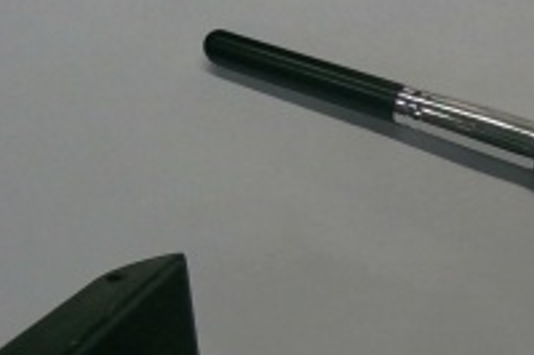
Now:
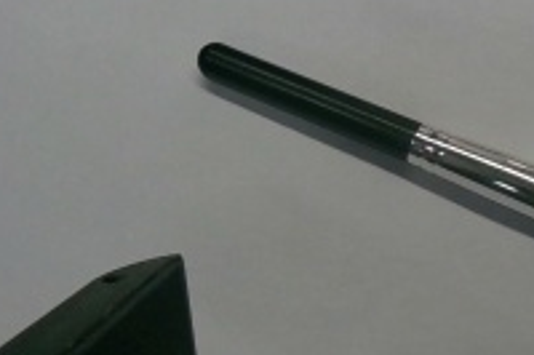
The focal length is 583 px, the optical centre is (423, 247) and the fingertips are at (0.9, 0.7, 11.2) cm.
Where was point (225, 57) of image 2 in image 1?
[230, 42]
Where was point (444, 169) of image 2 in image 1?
[428, 124]
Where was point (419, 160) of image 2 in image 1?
[405, 118]
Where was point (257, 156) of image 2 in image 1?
[259, 128]
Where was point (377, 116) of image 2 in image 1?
[366, 81]
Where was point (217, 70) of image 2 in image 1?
[223, 54]
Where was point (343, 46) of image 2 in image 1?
[336, 28]
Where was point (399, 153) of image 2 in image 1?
[387, 114]
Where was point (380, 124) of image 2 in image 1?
[368, 88]
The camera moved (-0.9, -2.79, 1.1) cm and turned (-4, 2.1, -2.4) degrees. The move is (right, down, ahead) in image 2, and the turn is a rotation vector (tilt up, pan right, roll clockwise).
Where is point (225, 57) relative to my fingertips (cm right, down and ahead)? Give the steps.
Same point in image 1: (230, 42)
Lens distortion: small
Corrected for the turn = (230, 42) rotated by (4, -2.1, 2.4) degrees = (210, -17)
Disparity in y = -17 - 57 = -74 px
Pixels from centre = -17 - 247 = -264 px
Depth = (focal length × move down - pixels from centre × move ahead) / disparity = (583 × (-2.79) - (-264) × 1.1) / (-74) = (-1626.57 - (-290.4)) / (-74) = -1336.17 / (-74) = 18.1 cm
Right of the camera = (x - centre x) × depth / focal length = (225 - 423) × 18.1 / 583 = -6.1 cm
Down from the camera = (y - centre y) × depth / focal length = (57 - 247) × 18.1 / 583 = -5.9 cm
Offset = (right, down, depth) - fingertips = (-6.1, -5.9, 18.1) - (0.9, 0.7, 11.2) = (-7.0, -6.6, 6.9) cm
Between the fingers? no
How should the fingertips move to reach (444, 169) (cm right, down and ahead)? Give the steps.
Same point in image 1: (428, 124)
Lens distortion: small
Corrected for the turn = (428, 124) rotated by (4, -2.1, 2.4) degrees = (413, 81)
Disparity in y = 81 - 169 = -88 px
Pixels from centre = 81 - 247 = -166 px
Depth = (focal length × move down - pixels from centre × move ahead) / disparity = (583 × (-2.79) - (-166) × 1.1) / (-88) = (-1626.57 - (-182.6)) / (-88) = -1443.97 / (-88) = 16.4 cm
Right of the camera = (x - centre x) × depth / focal length = (444 - 423) × 16.4 / 583 = 0.6 cm
Down from the camera = (y - centre y) × depth / focal length = (169 - 247) × 16.4 / 583 = -2.2 cm
Offset = (right, down, depth) - fingertips = (0.6, -2.2, 16.4) - (0.9, 0.7, 11.2) = (-0.3, -2.9, 5.2) cm
Between the fingers? no
